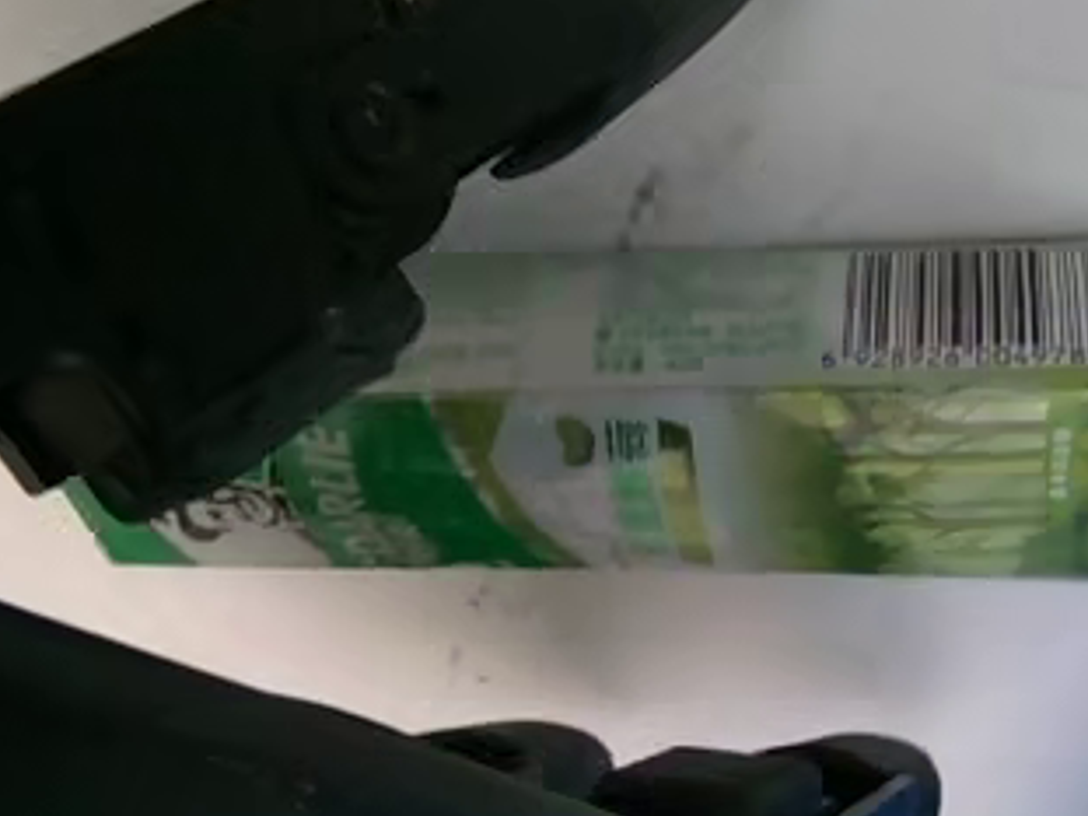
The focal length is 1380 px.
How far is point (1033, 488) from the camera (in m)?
0.167
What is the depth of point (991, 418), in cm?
16.0
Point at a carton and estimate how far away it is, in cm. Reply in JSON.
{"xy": [823, 446], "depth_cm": 16.6}
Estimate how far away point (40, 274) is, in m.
0.075
